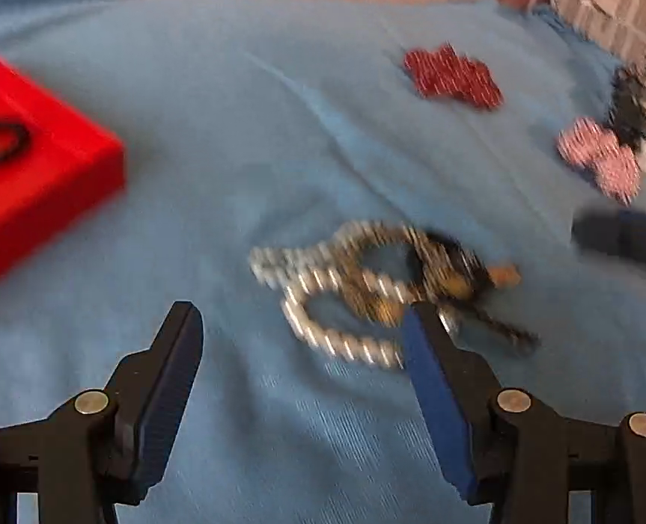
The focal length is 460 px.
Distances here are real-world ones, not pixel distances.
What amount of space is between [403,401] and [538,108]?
0.378 meters

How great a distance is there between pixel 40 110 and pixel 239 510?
0.278 metres

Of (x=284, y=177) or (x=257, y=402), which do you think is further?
(x=284, y=177)

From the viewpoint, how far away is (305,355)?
0.213 m

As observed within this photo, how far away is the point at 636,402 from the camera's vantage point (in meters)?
0.218

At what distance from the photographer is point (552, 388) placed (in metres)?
0.221

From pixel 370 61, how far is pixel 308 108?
0.124 metres

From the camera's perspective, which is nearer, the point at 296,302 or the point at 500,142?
the point at 296,302

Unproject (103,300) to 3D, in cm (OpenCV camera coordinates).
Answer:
(-10.7, 2.2, 20.9)

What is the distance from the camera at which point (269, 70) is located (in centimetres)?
38.3

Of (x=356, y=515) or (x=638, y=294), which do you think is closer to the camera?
(x=356, y=515)

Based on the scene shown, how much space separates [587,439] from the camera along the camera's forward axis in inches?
2.77

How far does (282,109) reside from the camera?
1.131 ft

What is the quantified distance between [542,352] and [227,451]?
0.174m

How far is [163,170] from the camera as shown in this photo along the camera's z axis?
277mm

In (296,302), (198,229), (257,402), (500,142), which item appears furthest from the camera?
(500,142)

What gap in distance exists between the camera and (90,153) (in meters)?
0.255

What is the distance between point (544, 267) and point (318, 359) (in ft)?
0.547

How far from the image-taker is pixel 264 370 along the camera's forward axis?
204mm

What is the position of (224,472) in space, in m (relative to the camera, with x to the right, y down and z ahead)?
(-0.038, 0.086, 0.168)

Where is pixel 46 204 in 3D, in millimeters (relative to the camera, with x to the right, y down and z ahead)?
(-141, -25, 204)

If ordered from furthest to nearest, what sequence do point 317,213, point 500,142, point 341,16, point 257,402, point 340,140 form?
point 341,16 → point 500,142 → point 340,140 → point 317,213 → point 257,402

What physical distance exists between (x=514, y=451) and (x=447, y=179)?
281mm
